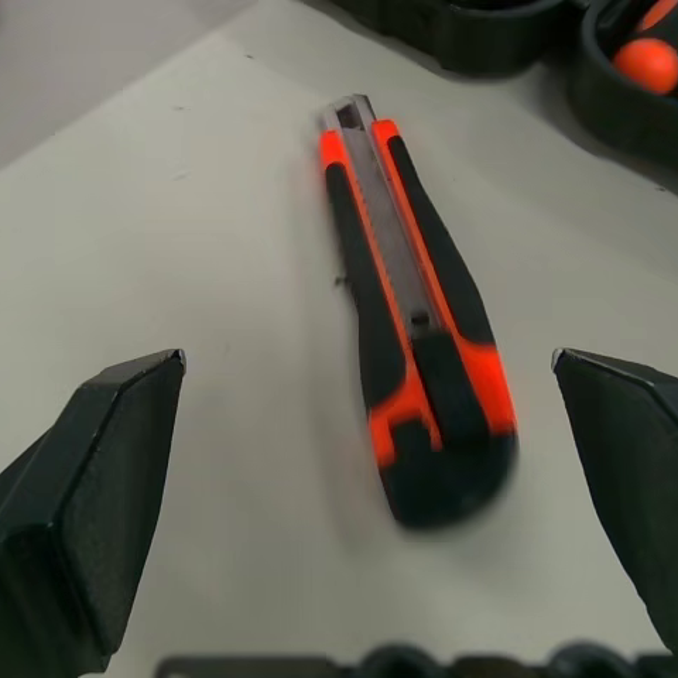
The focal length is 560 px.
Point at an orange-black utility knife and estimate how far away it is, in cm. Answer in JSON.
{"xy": [441, 413], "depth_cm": 12.6}
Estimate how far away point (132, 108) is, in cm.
19.2
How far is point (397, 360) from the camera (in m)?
0.14
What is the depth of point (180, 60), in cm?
20.3
